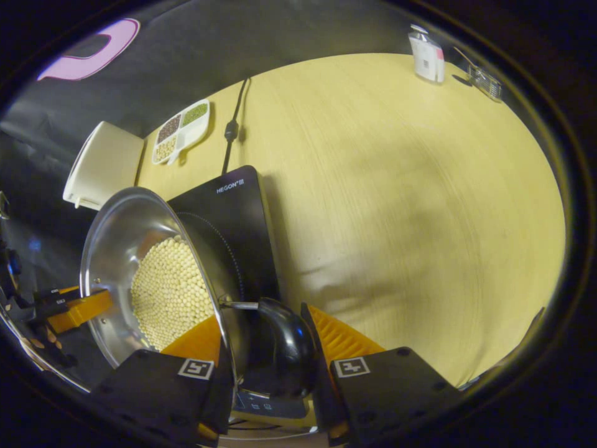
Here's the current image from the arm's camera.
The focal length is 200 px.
Input: When you look at this picture and think about how far things are from the camera, which would you say is nearer, the spot at column 301, row 347 or the spot at column 385, row 117?
Output: The spot at column 301, row 347.
Input: Are the camera and the spot at column 335, row 280 more than 360mm apart? Answer yes or no.
Output: No.
Input: Tell me the distance from the camera to the spot at column 418, row 324.
Output: 153mm.
Input: What's the camera's distance to the spot at column 137, row 208?
Output: 168mm.
